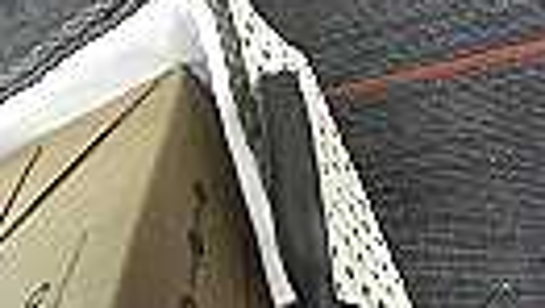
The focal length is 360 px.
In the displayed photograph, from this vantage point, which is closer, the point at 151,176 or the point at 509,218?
the point at 151,176

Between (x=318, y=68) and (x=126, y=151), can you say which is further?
(x=318, y=68)

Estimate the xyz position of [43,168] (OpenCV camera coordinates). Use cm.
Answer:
(-13.3, 0.8, 20.6)

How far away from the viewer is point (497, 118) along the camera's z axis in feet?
0.875

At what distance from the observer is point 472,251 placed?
0.268 m

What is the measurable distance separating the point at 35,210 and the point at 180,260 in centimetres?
8.7

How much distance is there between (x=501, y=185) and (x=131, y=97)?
259mm

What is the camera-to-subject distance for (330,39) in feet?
1.034

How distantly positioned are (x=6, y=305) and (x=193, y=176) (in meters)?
0.082

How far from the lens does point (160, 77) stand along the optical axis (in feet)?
0.720

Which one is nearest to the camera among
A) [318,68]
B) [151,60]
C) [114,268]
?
[114,268]

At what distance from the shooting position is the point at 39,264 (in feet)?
0.422

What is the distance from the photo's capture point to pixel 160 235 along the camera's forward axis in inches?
4.93

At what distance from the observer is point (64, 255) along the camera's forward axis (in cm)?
12.4

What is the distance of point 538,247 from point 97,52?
1.015ft

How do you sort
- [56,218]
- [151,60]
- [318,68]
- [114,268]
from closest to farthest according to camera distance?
1. [114,268]
2. [56,218]
3. [151,60]
4. [318,68]

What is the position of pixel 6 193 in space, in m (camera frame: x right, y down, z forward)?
(-0.155, 0.023, 0.206)

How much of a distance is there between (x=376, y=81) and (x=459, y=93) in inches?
2.44

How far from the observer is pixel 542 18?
0.258 metres

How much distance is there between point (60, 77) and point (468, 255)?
299 mm

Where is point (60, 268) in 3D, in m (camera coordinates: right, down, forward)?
(-0.071, 0.038, 0.119)

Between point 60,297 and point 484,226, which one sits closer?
point 60,297

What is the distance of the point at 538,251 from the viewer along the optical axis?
25.4cm
